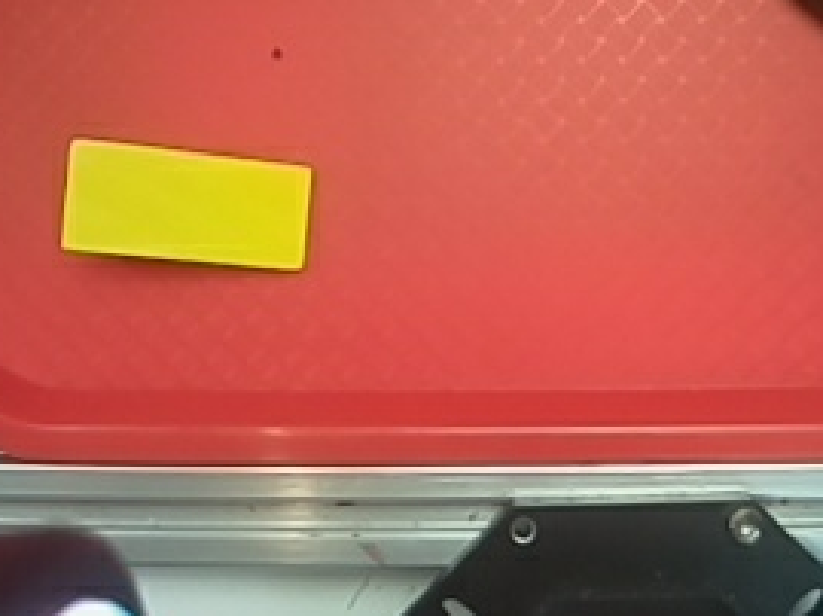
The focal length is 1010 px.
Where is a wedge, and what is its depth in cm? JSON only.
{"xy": [187, 202], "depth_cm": 27.3}
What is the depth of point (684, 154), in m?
0.285
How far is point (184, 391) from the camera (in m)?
0.283
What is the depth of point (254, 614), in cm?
27.9
